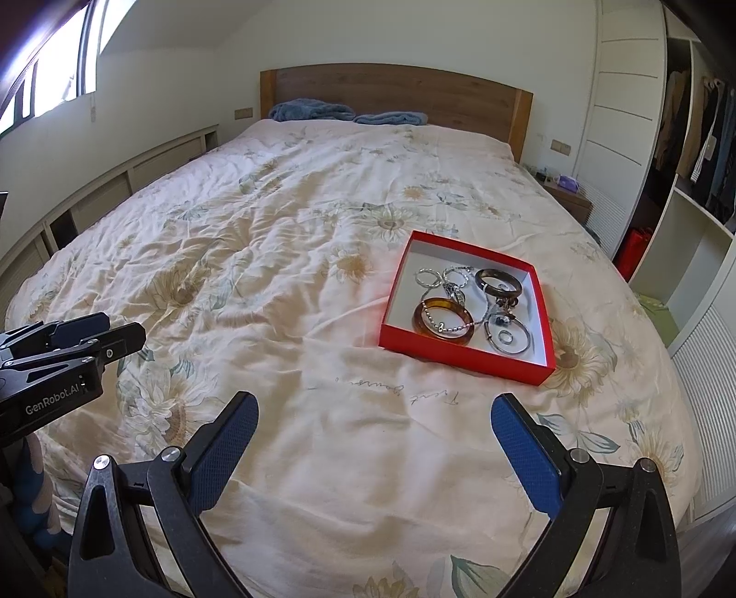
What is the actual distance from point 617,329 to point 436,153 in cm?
108.0

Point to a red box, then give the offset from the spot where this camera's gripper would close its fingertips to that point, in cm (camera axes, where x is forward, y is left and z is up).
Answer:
(460, 356), offset (15.6, -8.8, -0.9)

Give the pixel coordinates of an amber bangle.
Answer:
[442,319]

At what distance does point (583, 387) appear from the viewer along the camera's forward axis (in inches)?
10.73

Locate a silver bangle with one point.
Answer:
[508,340]

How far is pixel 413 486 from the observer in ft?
0.634

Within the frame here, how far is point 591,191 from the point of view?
1.375m

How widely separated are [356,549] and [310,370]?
17.8 cm

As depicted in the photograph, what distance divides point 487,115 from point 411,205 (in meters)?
1.492

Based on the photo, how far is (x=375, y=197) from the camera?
0.619 metres

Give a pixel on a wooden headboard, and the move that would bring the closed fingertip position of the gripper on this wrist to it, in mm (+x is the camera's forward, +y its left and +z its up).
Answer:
(395,92), offset (1284, -132, 1458)

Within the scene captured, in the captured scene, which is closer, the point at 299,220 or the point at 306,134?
the point at 299,220

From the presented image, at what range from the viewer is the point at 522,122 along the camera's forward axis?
1.377 m

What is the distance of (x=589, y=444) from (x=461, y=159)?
118.8 cm

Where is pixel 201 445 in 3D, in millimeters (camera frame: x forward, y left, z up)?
(66, 52, -39)

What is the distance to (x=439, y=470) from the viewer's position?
20.2 centimetres

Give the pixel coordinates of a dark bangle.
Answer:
(498, 281)

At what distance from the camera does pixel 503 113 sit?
138.1 centimetres

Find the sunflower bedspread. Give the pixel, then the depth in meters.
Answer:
(276, 276), 0.401 meters

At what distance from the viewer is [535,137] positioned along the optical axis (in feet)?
4.871

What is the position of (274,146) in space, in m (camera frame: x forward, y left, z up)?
(1.062, 0.454, 0.753)

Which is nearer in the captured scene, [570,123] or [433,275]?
[433,275]

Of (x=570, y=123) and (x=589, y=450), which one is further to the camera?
(x=570, y=123)
